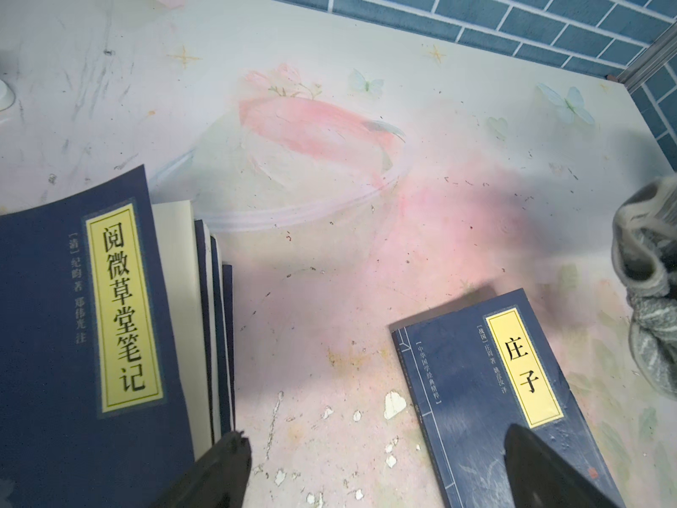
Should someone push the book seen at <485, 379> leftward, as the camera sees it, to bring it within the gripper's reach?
yes

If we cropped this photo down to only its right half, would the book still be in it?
yes

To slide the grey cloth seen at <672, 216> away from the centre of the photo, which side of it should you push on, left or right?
left

